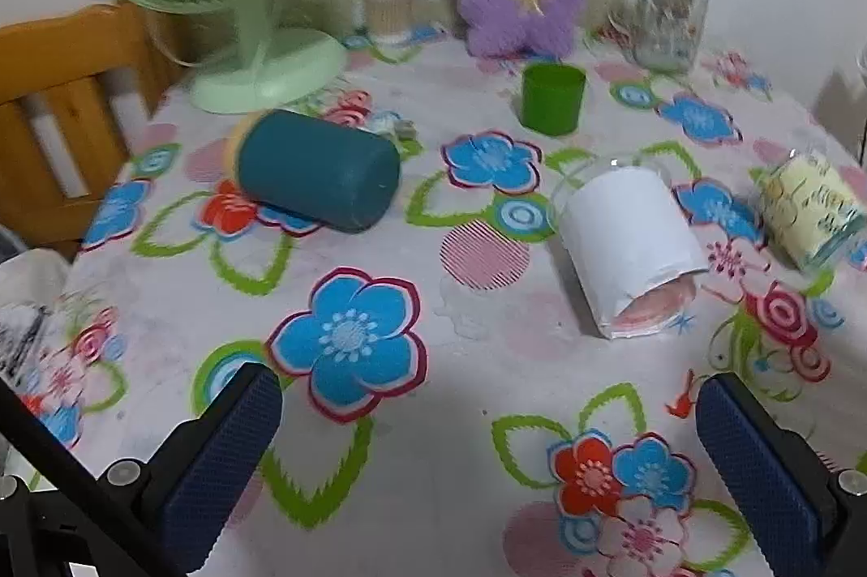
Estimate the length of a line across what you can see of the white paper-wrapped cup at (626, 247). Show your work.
Real span ≈ 6.3 cm
Endpoints: (575, 269), (686, 222)
Span in pixels = √((686 − 575)² + (269 − 222)²) = 121 px
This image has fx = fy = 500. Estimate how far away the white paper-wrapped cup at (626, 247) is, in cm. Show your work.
Depth = focal length × real span ÷ span in pixels = 500 × 6.3 ÷ 121 = 26.0 cm
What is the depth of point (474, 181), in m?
0.356
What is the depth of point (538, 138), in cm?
40.2
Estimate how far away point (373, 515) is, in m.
0.187
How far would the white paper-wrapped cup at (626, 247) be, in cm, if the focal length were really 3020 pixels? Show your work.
Depth = focal length × real span ÷ span in pixels = 3020 × 6.3 ÷ 121 = 157.2 cm
